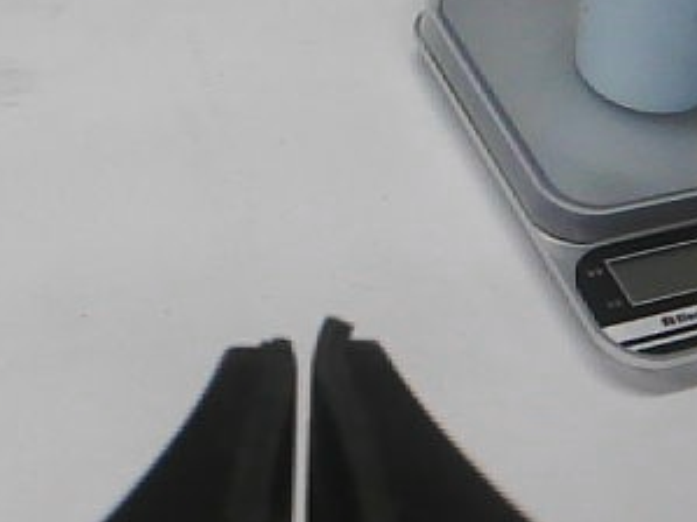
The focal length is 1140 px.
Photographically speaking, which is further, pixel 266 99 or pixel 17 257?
pixel 266 99

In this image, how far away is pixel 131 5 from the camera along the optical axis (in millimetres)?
530

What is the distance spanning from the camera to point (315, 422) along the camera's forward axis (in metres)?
0.120

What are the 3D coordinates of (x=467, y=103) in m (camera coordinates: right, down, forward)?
(0.049, -0.064, 0.466)

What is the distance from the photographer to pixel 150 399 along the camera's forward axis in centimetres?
39.2

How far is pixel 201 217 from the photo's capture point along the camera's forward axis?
1.468 ft

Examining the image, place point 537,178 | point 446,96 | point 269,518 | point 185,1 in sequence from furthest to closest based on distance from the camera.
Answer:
point 185,1
point 446,96
point 537,178
point 269,518

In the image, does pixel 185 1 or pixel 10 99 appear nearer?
pixel 10 99

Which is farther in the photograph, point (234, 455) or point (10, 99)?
point (10, 99)

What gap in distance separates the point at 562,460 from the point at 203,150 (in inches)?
7.50

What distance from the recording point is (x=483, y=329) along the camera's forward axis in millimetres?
422

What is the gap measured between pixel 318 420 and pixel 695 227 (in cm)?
34.4

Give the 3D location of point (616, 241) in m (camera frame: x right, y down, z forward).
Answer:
(0.098, -0.008, 0.426)

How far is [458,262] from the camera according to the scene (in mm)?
442

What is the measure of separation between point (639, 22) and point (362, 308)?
0.473 ft

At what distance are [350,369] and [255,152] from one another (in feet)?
1.198

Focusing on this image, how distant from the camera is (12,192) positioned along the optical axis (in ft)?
1.472

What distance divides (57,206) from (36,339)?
6.5cm

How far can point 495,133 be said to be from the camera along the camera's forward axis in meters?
0.447

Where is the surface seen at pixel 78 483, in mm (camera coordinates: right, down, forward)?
(-86, 70, 370)

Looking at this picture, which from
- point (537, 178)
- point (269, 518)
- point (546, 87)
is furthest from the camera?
point (546, 87)

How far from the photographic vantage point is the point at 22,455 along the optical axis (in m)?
0.375

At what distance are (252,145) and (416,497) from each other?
395mm
